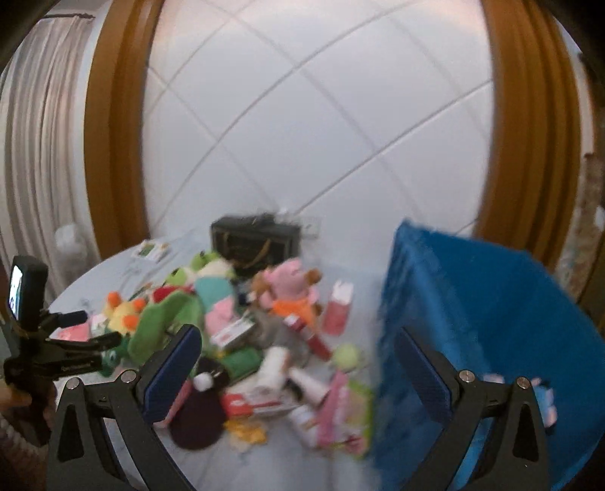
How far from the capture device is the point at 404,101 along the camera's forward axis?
0.575m

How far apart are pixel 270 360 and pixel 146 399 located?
13.23 inches

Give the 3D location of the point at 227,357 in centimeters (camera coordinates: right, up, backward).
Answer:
(-12.3, -17.4, -34.4)

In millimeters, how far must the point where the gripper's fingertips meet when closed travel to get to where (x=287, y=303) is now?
351

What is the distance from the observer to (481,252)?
44.4 cm

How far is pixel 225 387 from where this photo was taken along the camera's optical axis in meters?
0.320

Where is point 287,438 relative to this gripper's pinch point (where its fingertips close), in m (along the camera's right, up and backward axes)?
(-0.024, -0.265, -0.161)

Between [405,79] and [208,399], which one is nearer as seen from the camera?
[208,399]

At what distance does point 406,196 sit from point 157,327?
0.784 m

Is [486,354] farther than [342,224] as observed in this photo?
No

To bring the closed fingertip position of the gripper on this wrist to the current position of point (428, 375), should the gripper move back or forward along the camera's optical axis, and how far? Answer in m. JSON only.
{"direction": "back", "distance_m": 0.057}

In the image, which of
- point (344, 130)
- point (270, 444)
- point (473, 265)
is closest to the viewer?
point (270, 444)

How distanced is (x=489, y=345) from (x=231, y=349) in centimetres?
69.8

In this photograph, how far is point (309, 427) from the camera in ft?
0.959

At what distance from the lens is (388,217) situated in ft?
2.495

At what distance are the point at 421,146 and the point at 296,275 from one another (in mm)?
582

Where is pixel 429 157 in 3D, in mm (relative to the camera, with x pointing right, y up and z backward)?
(420, 315, -635)

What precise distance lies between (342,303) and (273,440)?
0.318 meters

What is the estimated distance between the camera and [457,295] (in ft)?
1.624

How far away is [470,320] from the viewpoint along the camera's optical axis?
49.6 centimetres

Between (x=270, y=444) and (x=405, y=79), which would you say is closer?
(x=270, y=444)

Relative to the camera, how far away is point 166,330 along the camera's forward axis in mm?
356

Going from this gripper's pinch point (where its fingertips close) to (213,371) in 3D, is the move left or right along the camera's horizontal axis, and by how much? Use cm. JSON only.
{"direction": "left", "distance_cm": 13.8}

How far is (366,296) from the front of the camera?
27.31 inches

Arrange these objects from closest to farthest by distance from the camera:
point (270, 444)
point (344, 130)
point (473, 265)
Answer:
point (270, 444) → point (473, 265) → point (344, 130)

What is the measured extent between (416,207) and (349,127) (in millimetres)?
350

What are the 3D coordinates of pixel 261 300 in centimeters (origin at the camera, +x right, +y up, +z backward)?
(-8.8, -10.3, -49.0)
